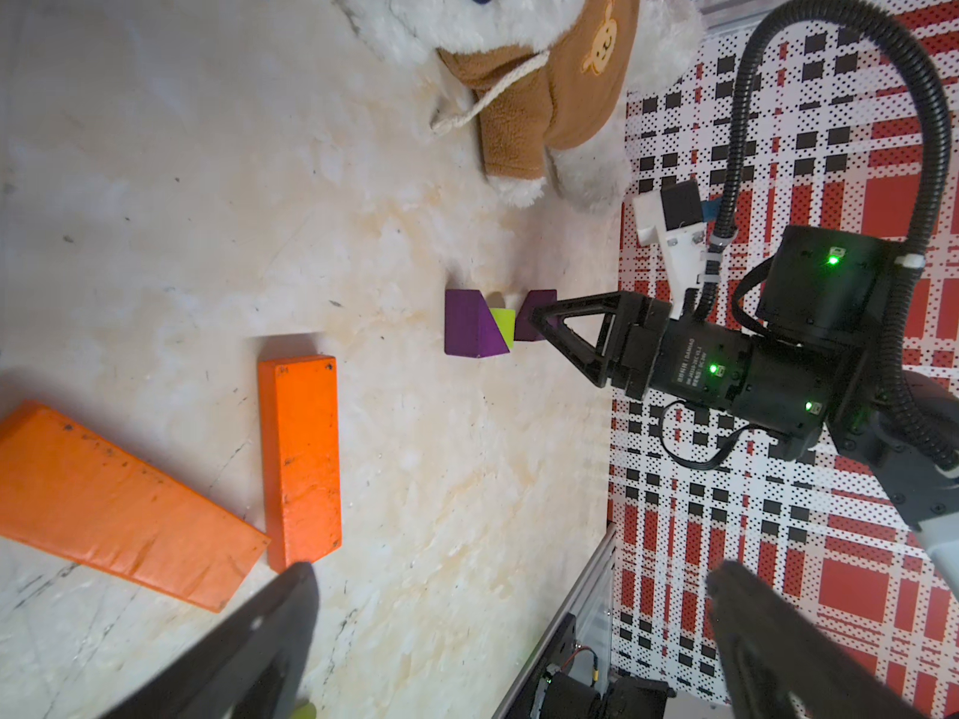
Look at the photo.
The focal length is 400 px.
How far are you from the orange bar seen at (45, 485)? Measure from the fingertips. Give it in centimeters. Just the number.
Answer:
13.3
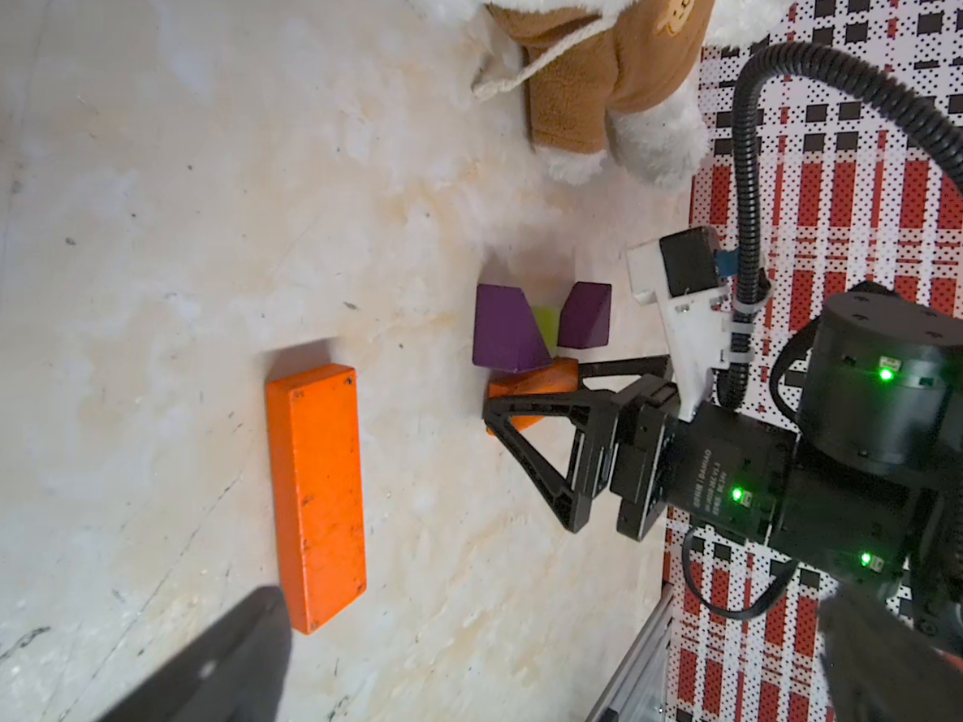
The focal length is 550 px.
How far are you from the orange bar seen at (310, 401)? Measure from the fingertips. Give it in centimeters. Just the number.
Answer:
13.2
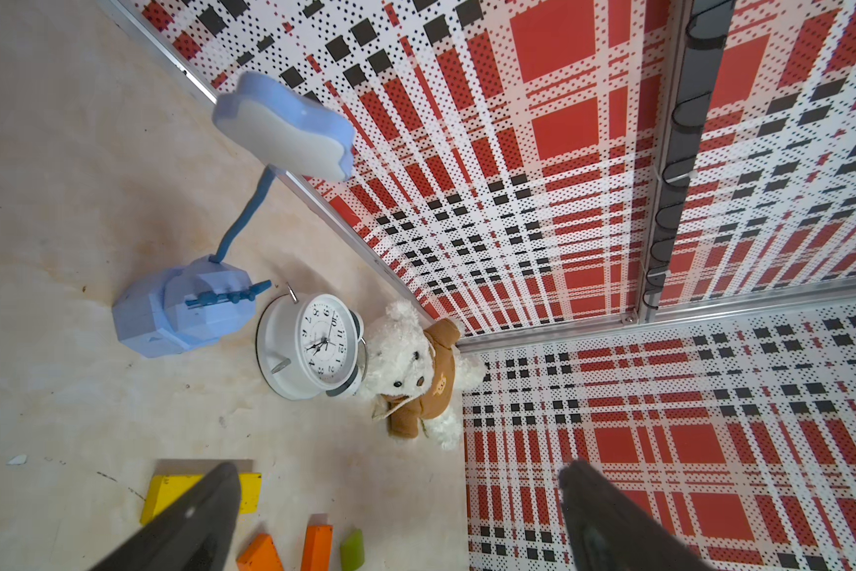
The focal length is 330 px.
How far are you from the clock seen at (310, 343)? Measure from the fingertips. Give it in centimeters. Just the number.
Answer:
27.9
